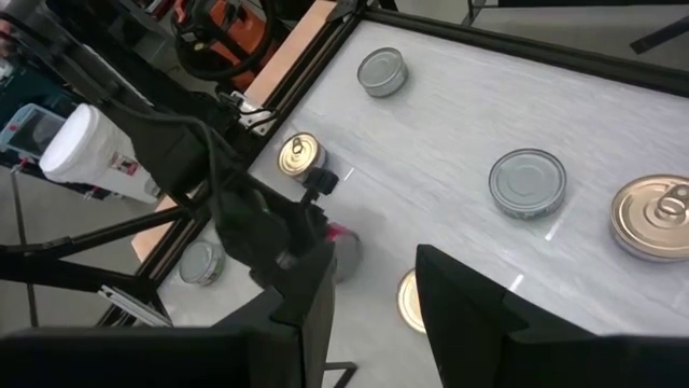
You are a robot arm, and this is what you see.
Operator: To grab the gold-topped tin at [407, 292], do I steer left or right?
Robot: right
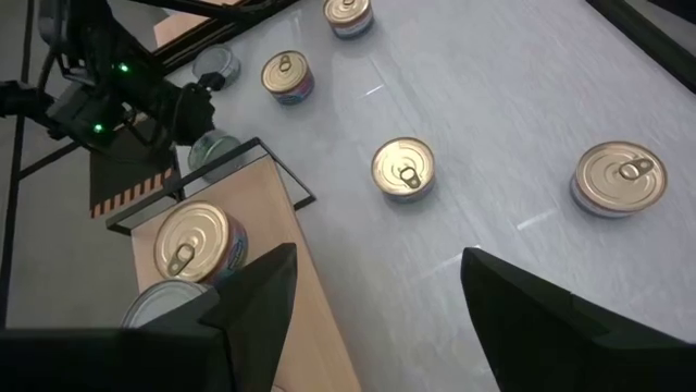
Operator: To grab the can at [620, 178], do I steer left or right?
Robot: right
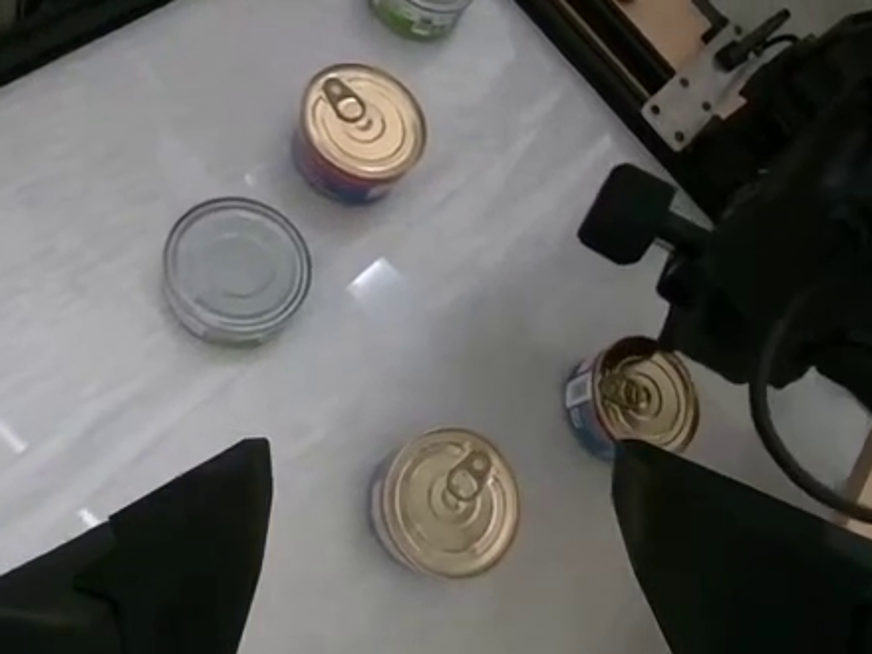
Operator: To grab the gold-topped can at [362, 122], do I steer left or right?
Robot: left
